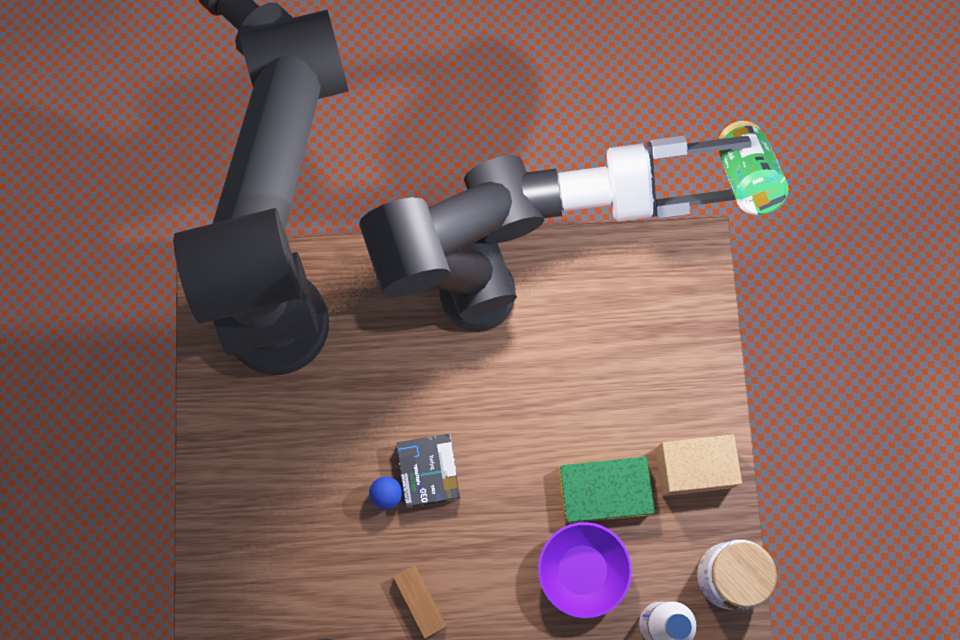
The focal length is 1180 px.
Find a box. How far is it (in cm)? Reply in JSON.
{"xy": [698, 465], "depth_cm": 150.2}
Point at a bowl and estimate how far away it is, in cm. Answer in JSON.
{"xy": [585, 570], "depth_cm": 152.9}
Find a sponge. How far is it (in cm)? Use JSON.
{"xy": [606, 490], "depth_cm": 152.7}
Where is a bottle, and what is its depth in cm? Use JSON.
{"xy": [667, 622], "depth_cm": 138.6}
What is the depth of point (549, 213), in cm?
145.8
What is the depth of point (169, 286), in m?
2.278
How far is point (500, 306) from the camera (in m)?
1.531
